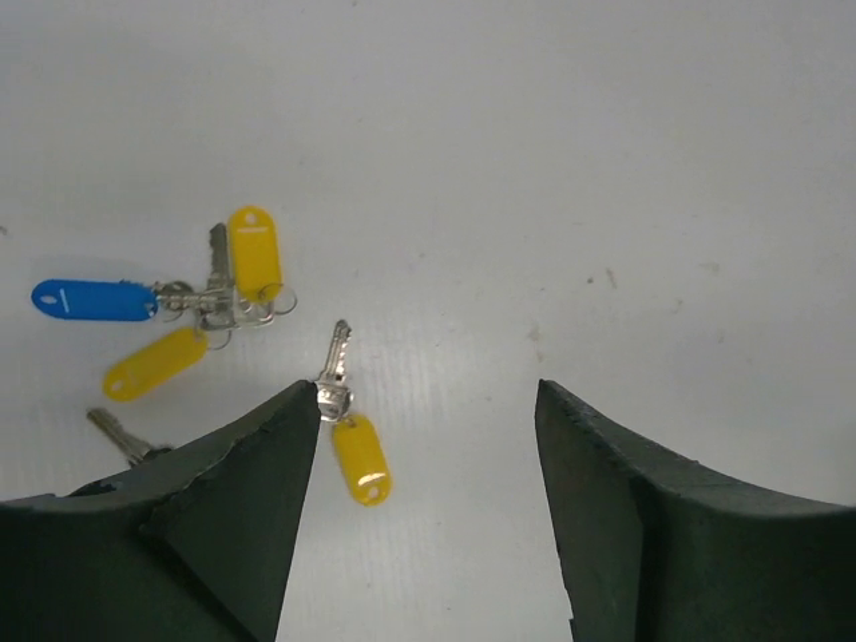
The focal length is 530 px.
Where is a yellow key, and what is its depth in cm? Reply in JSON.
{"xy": [361, 458], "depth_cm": 26.6}
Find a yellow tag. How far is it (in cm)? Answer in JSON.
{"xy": [174, 353], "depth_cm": 24.0}
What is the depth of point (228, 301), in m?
0.253
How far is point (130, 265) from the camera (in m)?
0.244
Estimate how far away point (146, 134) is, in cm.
25.0
